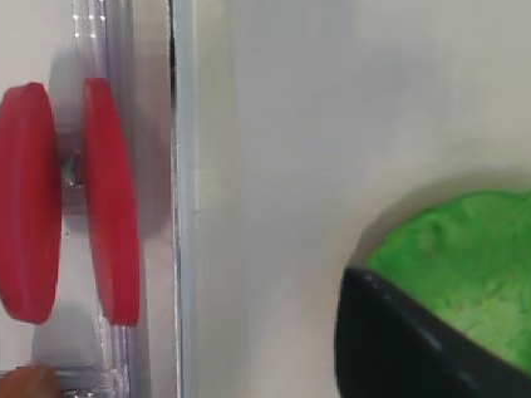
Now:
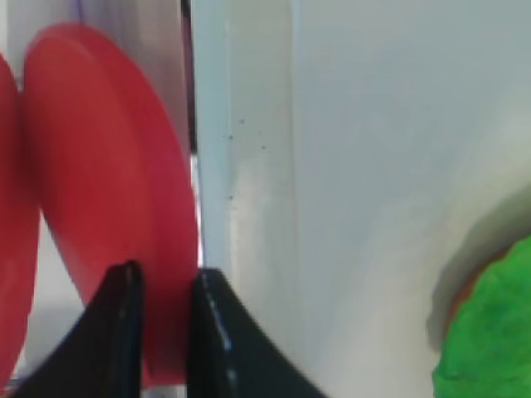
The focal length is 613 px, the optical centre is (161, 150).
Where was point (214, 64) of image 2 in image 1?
[185, 118]
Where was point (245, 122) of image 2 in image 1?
[206, 159]
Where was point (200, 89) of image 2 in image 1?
[176, 135]
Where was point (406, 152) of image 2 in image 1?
[313, 181]
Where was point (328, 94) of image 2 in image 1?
[260, 140]
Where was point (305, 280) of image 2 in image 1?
[249, 281]
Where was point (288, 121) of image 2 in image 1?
[234, 158]
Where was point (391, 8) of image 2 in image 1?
[297, 84]
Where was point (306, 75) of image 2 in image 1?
[246, 127]
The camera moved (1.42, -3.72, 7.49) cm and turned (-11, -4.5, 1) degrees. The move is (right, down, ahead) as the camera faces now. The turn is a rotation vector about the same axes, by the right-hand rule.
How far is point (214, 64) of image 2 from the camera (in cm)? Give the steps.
Match in image 1: (185, 118)
Lens distortion: small
Without the rotation = (185, 118) rotated by (11, 4.5, -1) degrees = (233, -4)
Parallax in y = -4 - 64 = -68 px
Pixels from centre = -4 - 150 = -154 px
Depth = (focal length * move down - pixels from centre * move ahead) / parallax = (613 * (-3.72) - (-154) * 7.49) / (-68) = (-2280.36 - (-1153.46)) / (-68) = -1126.9 / (-68) = 16.6 cm
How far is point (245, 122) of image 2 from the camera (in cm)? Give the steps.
Match in image 1: (206, 159)
Lens distortion: small
Without the rotation = (206, 159) rotated by (11, 4.5, -1) degrees = (255, 38)
Parallax in y = 38 - 122 = -84 px
Pixels from centre = 38 - 150 = -112 px
Depth = (focal length * move down - pixels from centre * move ahead) / parallax = (613 * (-3.72) - (-112) * 7.49) / (-84) = (-2280.36 - (-838.88)) / (-84) = -1441.48 / (-84) = 17.2 cm
